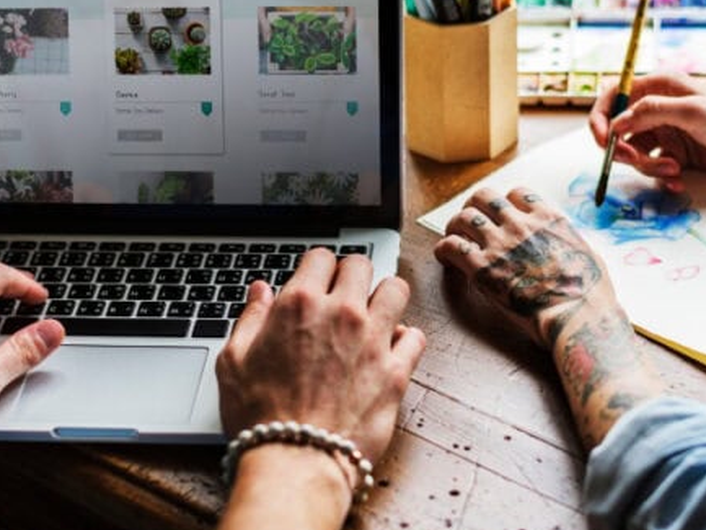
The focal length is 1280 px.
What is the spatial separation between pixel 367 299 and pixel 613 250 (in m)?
0.23

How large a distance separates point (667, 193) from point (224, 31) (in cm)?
40

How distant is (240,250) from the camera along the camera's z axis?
1.03 meters

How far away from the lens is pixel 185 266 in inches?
40.1

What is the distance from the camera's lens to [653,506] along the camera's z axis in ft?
2.49

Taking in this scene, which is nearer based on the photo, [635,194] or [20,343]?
[20,343]

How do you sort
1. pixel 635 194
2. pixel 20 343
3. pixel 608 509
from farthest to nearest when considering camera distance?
1. pixel 635 194
2. pixel 20 343
3. pixel 608 509

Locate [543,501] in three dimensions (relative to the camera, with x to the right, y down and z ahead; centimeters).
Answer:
(12, 15, 83)

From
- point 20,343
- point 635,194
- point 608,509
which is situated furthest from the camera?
point 635,194

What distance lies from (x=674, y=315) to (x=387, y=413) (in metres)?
0.25

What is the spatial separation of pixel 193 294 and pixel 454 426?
0.76 ft

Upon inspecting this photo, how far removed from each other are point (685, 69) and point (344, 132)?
394mm

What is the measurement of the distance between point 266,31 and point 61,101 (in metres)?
0.18

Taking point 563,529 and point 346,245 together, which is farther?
point 346,245

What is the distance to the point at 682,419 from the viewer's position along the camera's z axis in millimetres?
802

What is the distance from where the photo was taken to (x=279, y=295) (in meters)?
0.91

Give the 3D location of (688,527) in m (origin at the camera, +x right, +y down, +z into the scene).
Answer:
(0.19, 0.15, 0.74)

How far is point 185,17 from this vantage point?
1.03 meters

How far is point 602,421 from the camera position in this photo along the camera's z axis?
851 millimetres

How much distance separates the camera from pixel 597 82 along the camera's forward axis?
1.25 meters

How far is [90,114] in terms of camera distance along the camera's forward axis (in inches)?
41.3

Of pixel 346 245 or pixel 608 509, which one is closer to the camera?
pixel 608 509

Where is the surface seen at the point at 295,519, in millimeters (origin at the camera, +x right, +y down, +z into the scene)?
(-33, 148, 756)
